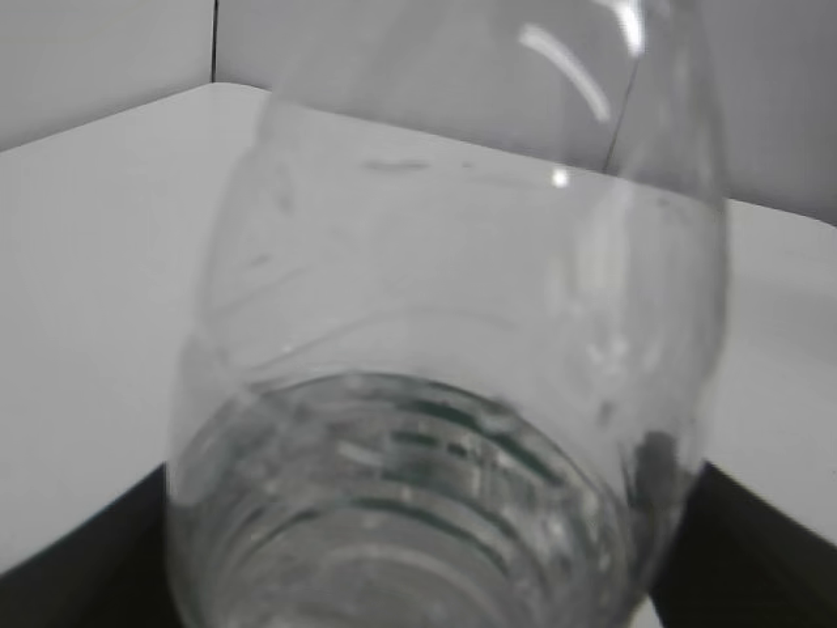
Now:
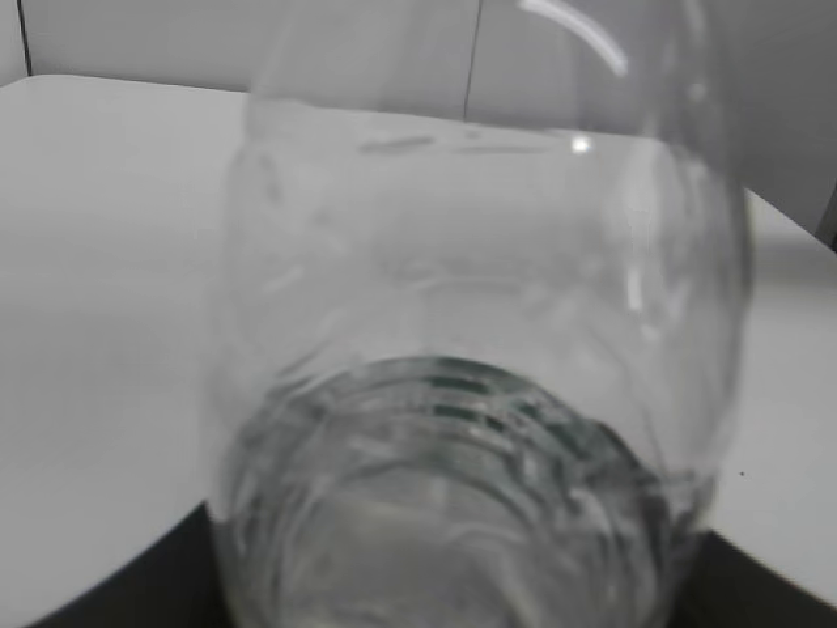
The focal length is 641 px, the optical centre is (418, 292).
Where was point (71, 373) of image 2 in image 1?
[243, 369]
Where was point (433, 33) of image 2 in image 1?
[590, 93]
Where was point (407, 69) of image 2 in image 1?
[557, 125]
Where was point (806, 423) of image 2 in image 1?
out of view
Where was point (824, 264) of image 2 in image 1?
out of view
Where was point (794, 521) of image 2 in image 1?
out of view
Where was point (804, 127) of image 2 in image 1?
out of view
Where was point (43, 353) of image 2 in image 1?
[220, 347]
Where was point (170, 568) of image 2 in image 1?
on the gripper
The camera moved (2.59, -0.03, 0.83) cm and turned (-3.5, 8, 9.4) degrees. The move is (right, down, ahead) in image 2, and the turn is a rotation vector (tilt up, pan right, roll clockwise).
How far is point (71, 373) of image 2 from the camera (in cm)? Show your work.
Same point in image 1: (243, 369)
Lens distortion: small
With the camera's turn undone = (243, 369) rotated by (3.5, -8, -9.4) degrees = (157, 369)
Shift in x = 157 - 71 = 86 px
Pixels from centre = 157 - 418 = -261 px
Depth = (focal length * move right - pixels from centre * move ahead) / shift = (641 * 2.59 - (-261) * 0.83) / 86 = (1660.19 - (-216.63)) / 86 = 1876.82 / 86 = 21.8 cm
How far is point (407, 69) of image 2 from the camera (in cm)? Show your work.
Same point in image 1: (557, 125)
Lens distortion: small
With the camera's turn undone = (557, 125) rotated by (3.5, -8, -9.4) degrees = (435, 73)
Shift in x = 435 - 407 = 28 px
Pixels from centre = 435 - 418 = 17 px
Depth = (focal length * move right - pixels from centre * move ahead) / shift = (641 * 2.59 - 17 * 0.83) / 28 = (1660.19 - 14.11) / 28 = 1646.08 / 28 = 58.8 cm
